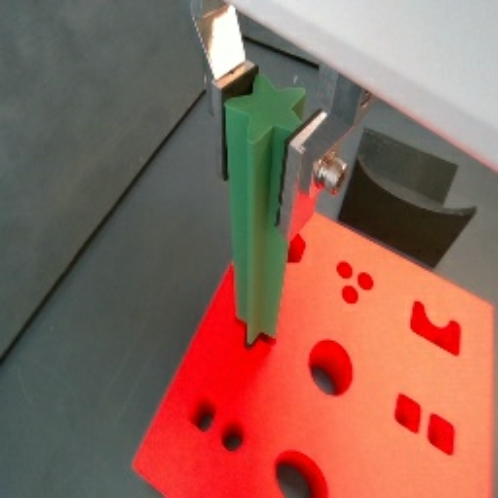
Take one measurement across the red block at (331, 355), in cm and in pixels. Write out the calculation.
Physical size ~ 25.1 cm
Edges: (187, 355), (491, 355)
Size in the image = 491 - 187 = 304 px
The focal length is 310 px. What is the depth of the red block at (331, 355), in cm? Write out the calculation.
Distance from the camera = focal length * physical size / size in the image = 310 * 25.1 / 304 = 25.6 cm
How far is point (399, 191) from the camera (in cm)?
39.4
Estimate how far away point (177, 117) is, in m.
0.436
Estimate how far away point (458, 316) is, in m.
0.267
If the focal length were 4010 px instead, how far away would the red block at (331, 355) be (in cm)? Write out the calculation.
Distance from the camera = focal length * physical size / size in the image = 4010 * 25.1 / 304 = 331.1 cm
